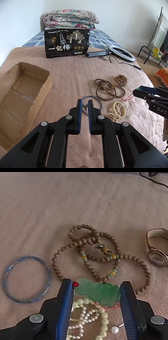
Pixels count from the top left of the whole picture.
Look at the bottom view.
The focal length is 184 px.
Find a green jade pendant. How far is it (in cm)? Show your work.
Location: (98, 290)
Opposite edges: (95, 302), (99, 282)
Size in pixels = √((99 − 95)² + (302 − 282)²) = 20 px
Physical size ≈ 1.4 cm
Distance from the camera = focal length × physical size / size in pixels = 184 × 1.4 / 20 = 12.9 cm
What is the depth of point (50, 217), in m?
0.304
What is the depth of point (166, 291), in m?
0.219
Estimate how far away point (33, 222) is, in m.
0.299
